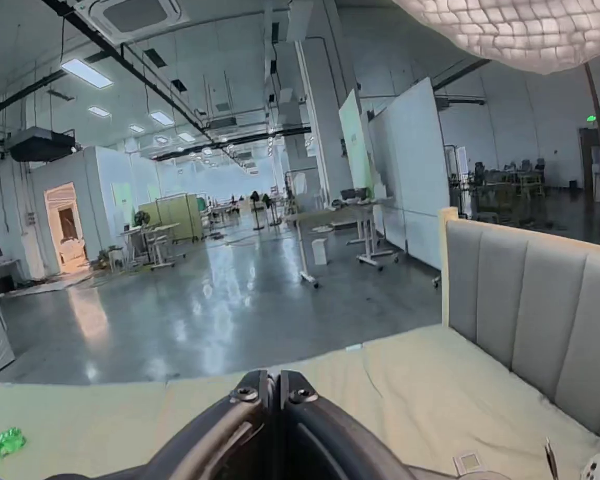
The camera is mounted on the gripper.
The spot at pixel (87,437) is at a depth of 52.4 cm.
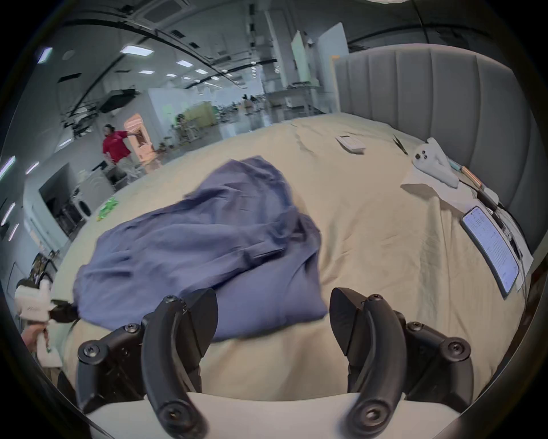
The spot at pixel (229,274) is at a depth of 16.5 cm.
